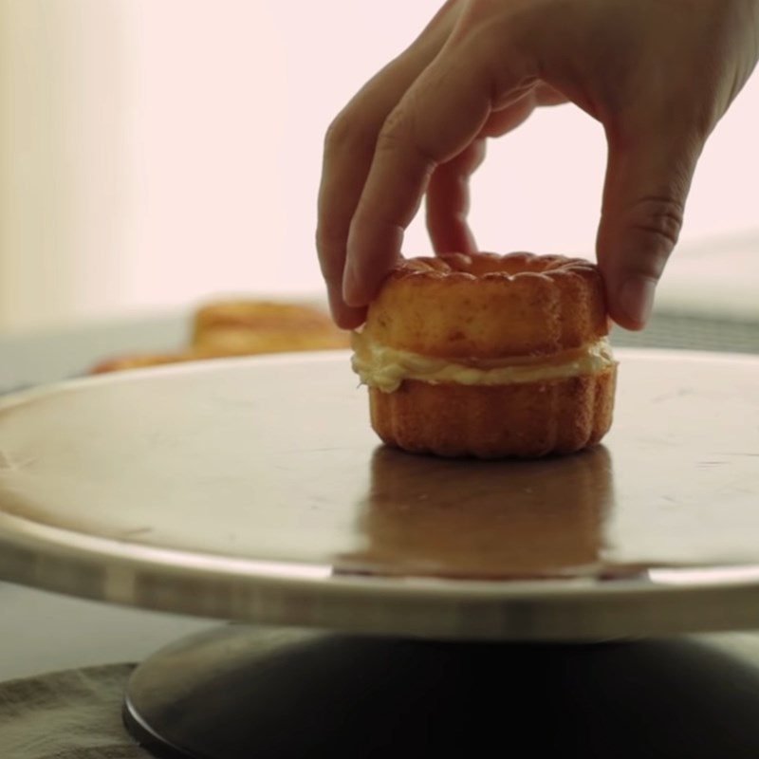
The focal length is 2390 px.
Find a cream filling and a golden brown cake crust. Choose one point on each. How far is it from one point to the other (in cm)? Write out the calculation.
Cream filling: at (493, 374), depth ~ 63.6 cm
Golden brown cake crust: at (496, 416), depth ~ 63.7 cm
Difference across the image ~ 1.1 cm
Depth difference = 63.7 - 63.6 = 0.1 cm
Distance = sqrt(difference across the image**2 + depth difference**2) = sqrt(1.1**2 + 0.1**2) = 1.1 cm
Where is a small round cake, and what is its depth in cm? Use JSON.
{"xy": [489, 356], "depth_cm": 63.6}
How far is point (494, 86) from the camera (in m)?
0.620
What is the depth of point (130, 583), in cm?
52.3
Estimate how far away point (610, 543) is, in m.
0.540
